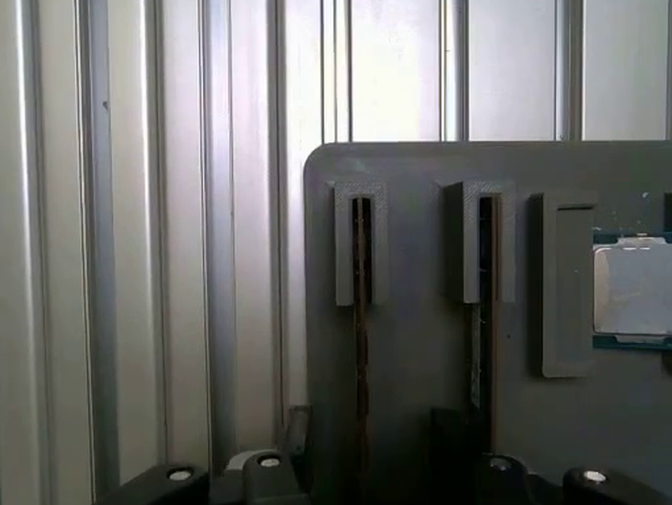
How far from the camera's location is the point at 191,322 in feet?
0.57

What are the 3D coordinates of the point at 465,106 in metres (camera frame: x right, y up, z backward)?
(0.043, 0.049, -0.174)

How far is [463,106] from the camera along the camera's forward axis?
174 mm

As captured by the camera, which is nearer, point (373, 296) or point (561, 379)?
point (373, 296)

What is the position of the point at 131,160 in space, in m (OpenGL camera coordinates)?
(-0.067, 0.030, -0.171)

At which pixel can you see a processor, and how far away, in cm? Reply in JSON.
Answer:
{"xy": [647, 288], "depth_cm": 16.2}

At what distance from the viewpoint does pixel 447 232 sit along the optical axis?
6.51 inches

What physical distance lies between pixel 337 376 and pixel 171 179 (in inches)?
3.31

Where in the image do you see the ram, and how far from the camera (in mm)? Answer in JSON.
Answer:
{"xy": [361, 297], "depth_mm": 144}

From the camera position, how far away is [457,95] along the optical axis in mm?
174

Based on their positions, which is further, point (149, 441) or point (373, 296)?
point (149, 441)

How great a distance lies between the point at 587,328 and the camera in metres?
0.16

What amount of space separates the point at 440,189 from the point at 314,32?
6.7 cm

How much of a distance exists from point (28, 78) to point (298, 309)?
116mm

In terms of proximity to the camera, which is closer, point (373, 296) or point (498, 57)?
point (373, 296)

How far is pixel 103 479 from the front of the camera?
17.4 centimetres

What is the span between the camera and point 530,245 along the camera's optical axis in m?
0.17

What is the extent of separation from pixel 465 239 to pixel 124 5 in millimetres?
132

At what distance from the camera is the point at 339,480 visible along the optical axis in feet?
0.56
